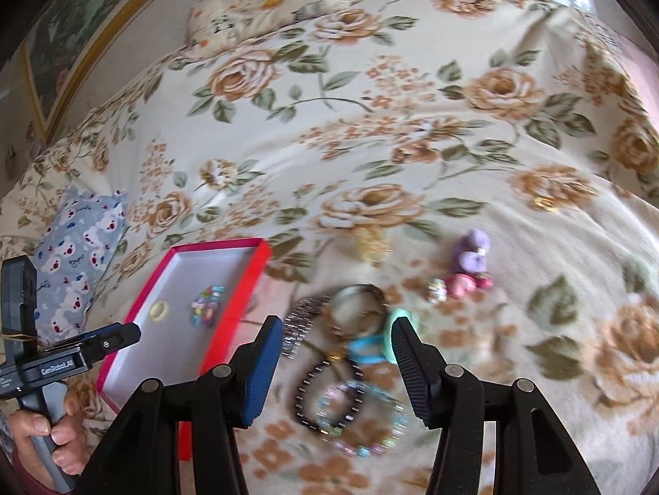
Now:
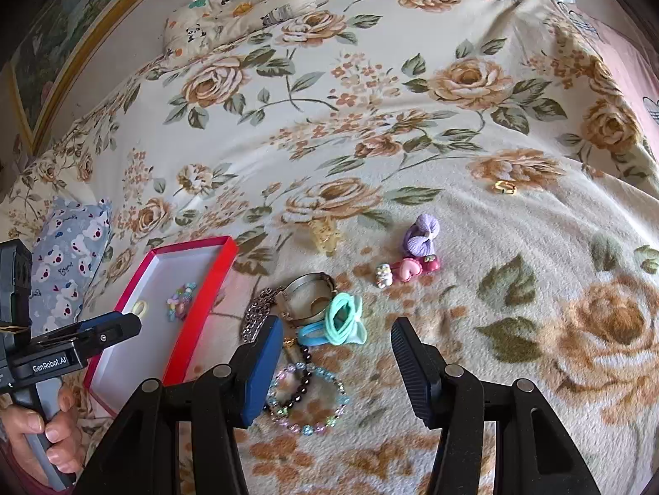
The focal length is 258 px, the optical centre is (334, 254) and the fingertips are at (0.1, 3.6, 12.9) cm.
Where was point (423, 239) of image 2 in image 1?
[473, 254]
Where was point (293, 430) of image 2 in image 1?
[346, 451]
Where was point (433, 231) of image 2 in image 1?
[483, 247]
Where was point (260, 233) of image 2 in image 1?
[295, 236]
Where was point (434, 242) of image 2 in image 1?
[485, 258]
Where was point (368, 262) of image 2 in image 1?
[417, 275]
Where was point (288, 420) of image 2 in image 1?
[341, 441]
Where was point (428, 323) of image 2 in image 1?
[481, 340]
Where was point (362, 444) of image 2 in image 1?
[419, 463]
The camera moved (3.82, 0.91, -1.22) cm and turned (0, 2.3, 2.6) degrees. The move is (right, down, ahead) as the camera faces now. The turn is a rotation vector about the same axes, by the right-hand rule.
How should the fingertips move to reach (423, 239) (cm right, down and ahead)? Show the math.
In image 1: (473, 254)
Lens distortion: too large to triangulate
Estimated depth ≈ 23.0 cm
Right of the camera ≈ 8.3 cm
Down from the camera ≈ -1.4 cm
From the fingertips = (right, down, depth) - fingertips = (8.3, -1.4, 23.0) - (0.1, 3.6, 12.9) = (8.2, -5.0, 10.1) cm
Is that point where the fingertips would close? no
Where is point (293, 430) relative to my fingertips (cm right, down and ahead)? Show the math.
In image 1: (346, 451)
Lens distortion: too large to triangulate
Estimated depth ≈ 15.2 cm
Right of the camera ≈ -3.0 cm
Down from the camera ≈ 12.6 cm
From the fingertips = (right, down, depth) - fingertips = (-3.0, 12.6, 15.2) - (0.1, 3.6, 12.9) = (-3.1, 9.0, 2.3) cm
Is that point where the fingertips would close? no
